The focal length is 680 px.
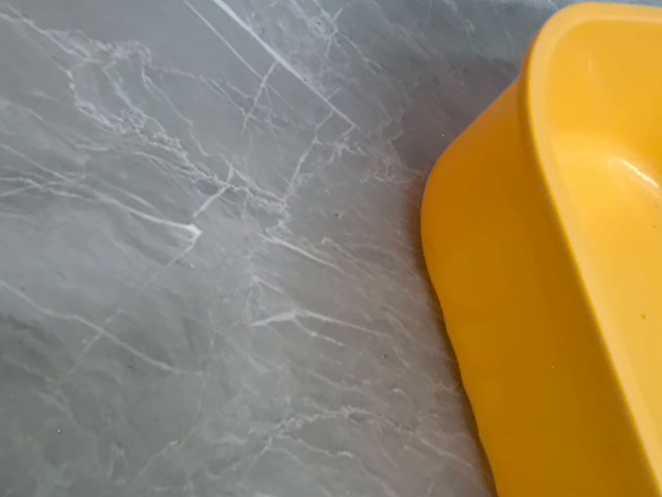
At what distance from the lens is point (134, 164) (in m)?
0.183

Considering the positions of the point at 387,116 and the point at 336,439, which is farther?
the point at 387,116

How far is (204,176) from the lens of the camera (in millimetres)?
192

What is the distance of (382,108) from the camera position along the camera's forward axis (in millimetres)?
237

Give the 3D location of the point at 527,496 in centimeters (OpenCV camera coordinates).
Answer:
(5.3, 6.4, 18.4)

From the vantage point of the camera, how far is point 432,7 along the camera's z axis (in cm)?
26.9

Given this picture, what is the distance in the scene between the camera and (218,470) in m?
0.165

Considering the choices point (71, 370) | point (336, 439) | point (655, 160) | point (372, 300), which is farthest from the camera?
point (655, 160)

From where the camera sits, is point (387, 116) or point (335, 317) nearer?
point (335, 317)

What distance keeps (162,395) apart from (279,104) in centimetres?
9.4

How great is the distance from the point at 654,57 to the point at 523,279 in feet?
0.347

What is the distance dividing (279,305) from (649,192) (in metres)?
0.183

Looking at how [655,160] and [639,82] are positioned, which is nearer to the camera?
[639,82]

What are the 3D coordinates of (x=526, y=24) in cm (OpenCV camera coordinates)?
(8.4, -9.1, 29.8)

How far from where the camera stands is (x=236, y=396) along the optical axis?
0.571 ft

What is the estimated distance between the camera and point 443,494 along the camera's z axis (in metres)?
0.193

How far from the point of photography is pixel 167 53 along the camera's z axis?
0.660 ft

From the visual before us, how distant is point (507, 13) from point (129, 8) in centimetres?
16.5

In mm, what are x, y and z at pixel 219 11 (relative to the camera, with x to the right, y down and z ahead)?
(-36, -70, 217)

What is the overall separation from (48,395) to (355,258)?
0.094m

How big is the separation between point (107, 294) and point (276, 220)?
0.177 ft

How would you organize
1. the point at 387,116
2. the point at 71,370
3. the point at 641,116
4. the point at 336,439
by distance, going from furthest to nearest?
the point at 641,116
the point at 387,116
the point at 336,439
the point at 71,370

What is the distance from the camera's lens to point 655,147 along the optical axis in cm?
27.8
